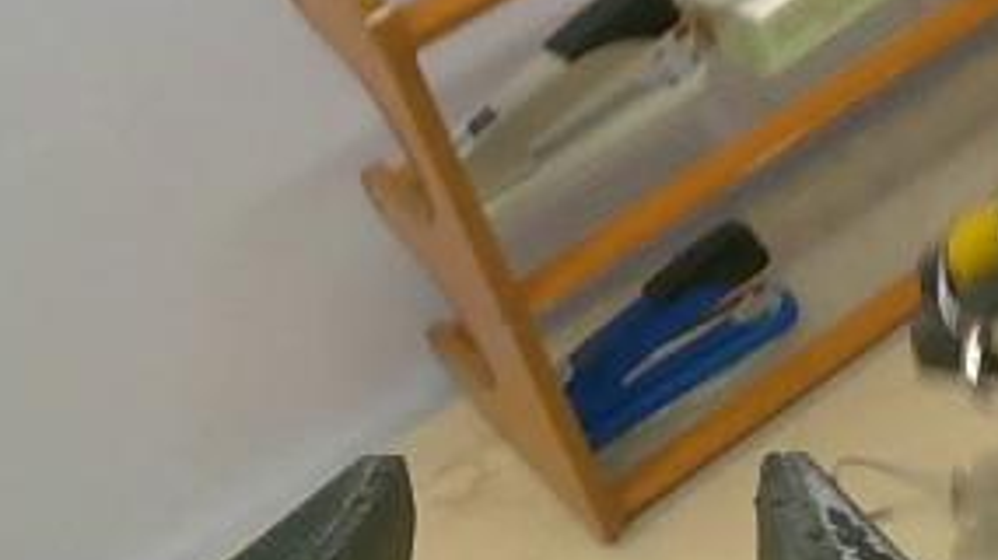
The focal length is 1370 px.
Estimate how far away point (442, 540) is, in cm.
69.8
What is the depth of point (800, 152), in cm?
86.6
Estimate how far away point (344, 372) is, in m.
0.773
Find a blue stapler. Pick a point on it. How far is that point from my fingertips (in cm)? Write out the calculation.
Where the fingertips would meet: at (582, 483), depth ≈ 14.8 cm
Blue stapler: at (705, 309), depth ≈ 71.2 cm
Ahead = object depth − fingertip depth = 71.2 − 14.8 = 56.4 cm
Right of the fingertips ≈ 3.3 cm
Down from the fingertips ≈ 0.4 cm
Straight-line distance = √(ahead² + right² + down²) = √(56.4² + 3.3² + 0.4²) = 56.5 cm
